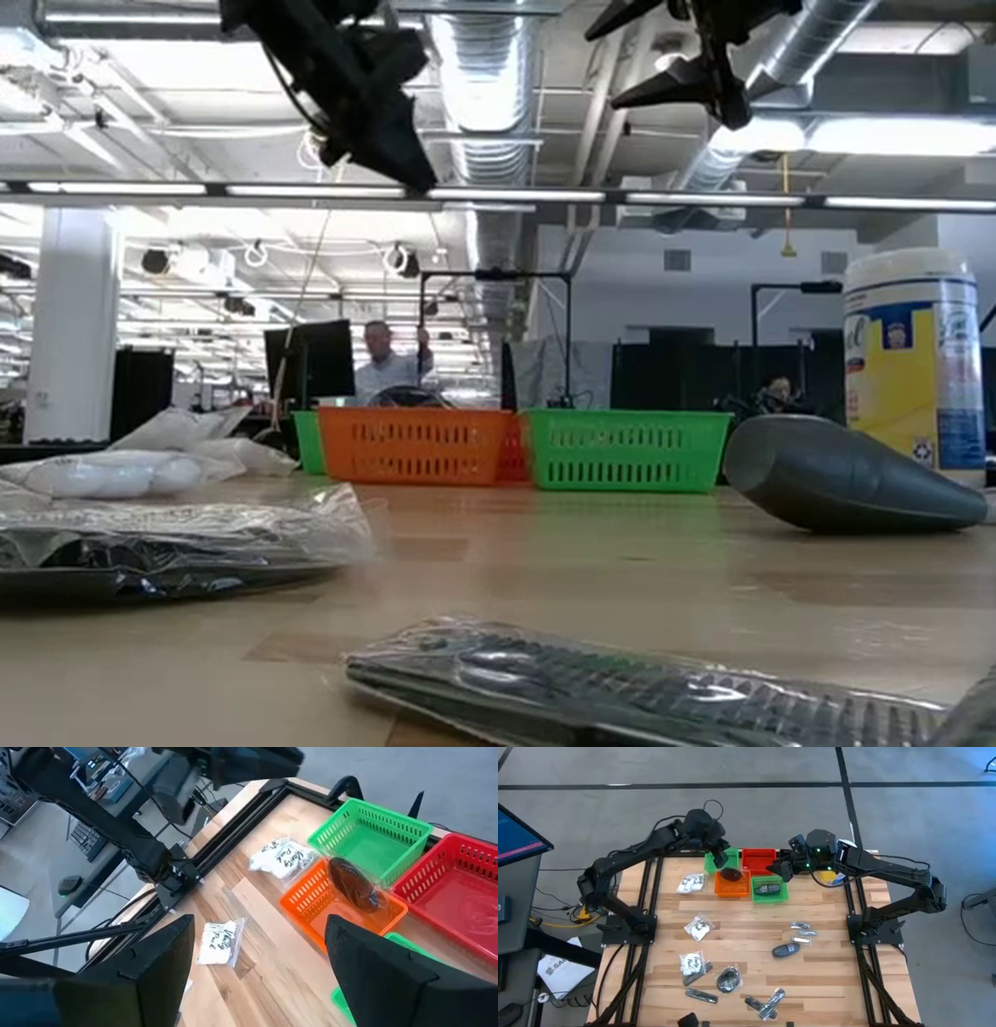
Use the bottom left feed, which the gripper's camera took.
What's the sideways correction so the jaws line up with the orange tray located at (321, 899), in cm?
13.7 centimetres to the right

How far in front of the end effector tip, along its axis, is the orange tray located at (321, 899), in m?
~0.318 metres

